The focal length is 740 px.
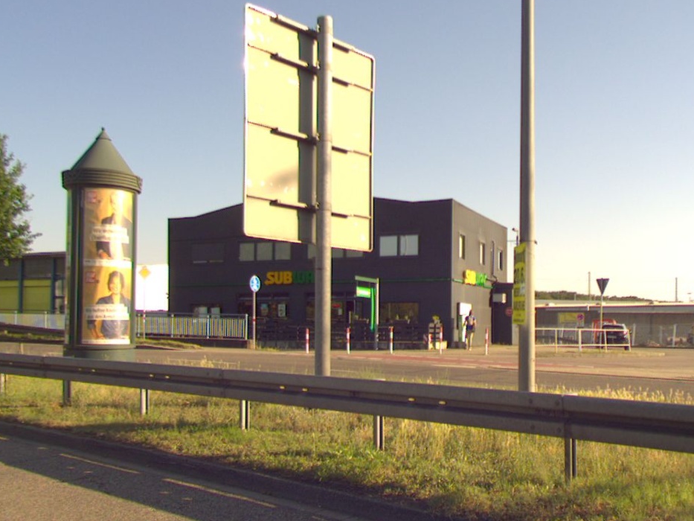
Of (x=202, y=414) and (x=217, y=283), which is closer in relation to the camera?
(x=202, y=414)

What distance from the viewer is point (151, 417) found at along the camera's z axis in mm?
9158

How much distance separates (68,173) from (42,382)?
675 cm

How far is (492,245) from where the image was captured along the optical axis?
142 feet

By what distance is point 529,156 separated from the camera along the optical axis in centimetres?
844

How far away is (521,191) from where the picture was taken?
27.7 ft

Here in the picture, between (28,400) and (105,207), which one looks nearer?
(28,400)

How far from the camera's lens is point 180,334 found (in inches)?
1309

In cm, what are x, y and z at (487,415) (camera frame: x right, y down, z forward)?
(106, 113, 545)

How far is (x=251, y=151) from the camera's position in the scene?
33.4 ft

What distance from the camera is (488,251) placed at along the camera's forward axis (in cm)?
4326

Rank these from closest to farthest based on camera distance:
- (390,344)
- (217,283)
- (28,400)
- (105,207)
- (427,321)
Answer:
(28,400), (105,207), (390,344), (427,321), (217,283)

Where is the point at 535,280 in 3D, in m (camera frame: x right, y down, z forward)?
(2.18, 0.22, 8.41)

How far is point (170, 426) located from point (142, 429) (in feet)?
1.00

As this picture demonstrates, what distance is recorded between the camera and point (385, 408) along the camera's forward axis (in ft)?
20.2

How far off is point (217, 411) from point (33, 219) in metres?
31.4

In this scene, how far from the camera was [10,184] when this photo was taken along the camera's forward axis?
3819 centimetres

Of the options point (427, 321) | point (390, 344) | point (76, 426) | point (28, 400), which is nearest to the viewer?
point (76, 426)

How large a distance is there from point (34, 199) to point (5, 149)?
258cm

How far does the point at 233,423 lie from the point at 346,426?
1366 mm

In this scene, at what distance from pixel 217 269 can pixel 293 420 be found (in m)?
35.0

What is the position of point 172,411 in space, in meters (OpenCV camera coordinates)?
(-2.38, 2.03, 10.37)

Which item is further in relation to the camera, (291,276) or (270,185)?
(291,276)
